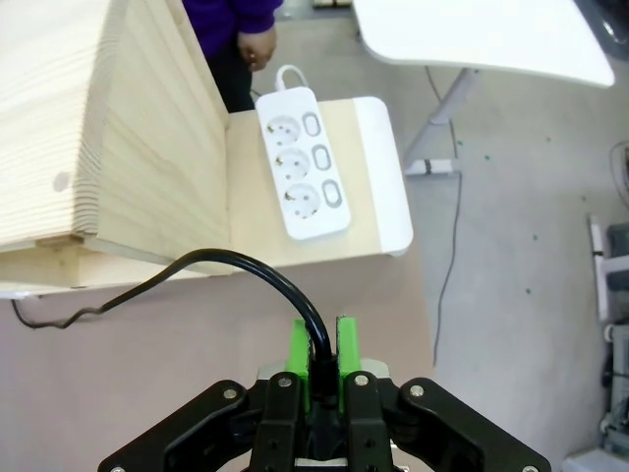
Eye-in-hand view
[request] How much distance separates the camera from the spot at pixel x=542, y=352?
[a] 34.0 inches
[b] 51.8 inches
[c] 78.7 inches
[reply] [b]
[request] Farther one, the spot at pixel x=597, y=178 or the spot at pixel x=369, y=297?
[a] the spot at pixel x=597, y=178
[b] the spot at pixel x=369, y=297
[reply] [a]
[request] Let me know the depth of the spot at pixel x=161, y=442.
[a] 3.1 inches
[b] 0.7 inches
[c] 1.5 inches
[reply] [a]
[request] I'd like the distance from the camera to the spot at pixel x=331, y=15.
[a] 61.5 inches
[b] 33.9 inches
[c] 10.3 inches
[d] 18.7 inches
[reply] [a]
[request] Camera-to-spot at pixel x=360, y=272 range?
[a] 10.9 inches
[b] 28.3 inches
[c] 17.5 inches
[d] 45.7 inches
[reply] [c]
